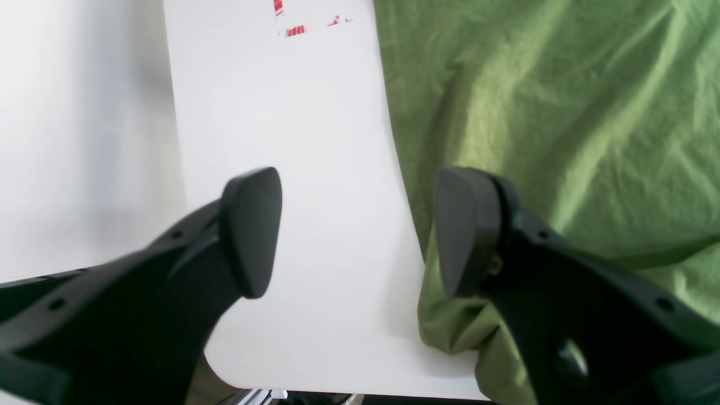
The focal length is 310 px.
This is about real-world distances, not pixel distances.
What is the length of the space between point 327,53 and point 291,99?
58mm

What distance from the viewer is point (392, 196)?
0.935ft

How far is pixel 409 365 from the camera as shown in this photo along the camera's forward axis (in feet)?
0.93

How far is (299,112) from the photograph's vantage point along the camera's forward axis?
31.3 cm

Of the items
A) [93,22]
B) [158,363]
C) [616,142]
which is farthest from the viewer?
[93,22]

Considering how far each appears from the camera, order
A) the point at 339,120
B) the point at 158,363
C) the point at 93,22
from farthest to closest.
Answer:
1. the point at 93,22
2. the point at 339,120
3. the point at 158,363

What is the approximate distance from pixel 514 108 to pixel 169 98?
51.9 cm

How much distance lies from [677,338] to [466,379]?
0.27 m

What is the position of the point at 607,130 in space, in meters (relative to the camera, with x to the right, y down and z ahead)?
(0.183, -0.057, 0.230)

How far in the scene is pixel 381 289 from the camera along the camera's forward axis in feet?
0.95

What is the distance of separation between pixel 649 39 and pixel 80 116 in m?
0.63

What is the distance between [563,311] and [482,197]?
31mm

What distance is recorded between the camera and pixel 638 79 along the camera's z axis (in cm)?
22.4

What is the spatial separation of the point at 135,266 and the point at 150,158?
0.52 metres

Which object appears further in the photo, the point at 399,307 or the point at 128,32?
the point at 128,32

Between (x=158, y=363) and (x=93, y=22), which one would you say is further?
(x=93, y=22)

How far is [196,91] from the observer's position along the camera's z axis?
1.153 ft

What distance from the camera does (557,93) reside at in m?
0.24

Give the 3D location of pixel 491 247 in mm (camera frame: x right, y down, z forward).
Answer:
(32, 11, 78)

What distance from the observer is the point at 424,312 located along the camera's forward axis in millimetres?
262

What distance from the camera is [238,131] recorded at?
33.5 cm

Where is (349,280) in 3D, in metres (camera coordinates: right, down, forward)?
(-0.016, 0.074, 0.300)
